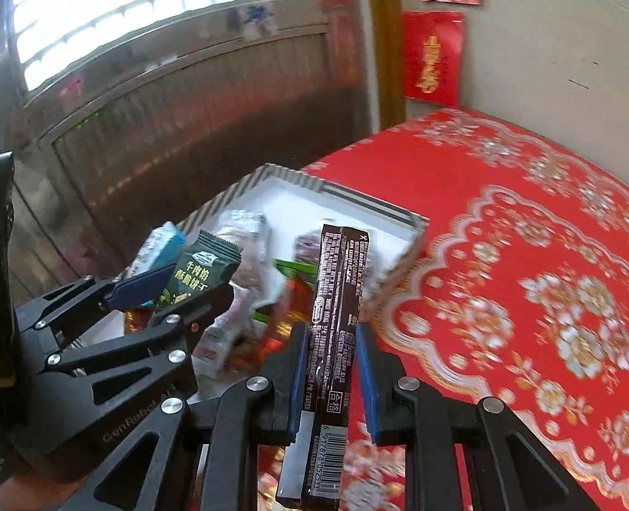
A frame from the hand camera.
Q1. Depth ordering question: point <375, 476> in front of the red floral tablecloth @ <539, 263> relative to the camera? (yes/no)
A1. yes

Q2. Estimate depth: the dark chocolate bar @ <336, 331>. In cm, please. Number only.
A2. 11.7

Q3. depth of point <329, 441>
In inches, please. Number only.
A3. 3.7

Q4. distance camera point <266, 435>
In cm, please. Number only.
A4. 6.4

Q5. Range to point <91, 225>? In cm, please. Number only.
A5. 39.7

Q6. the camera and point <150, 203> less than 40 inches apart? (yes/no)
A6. yes

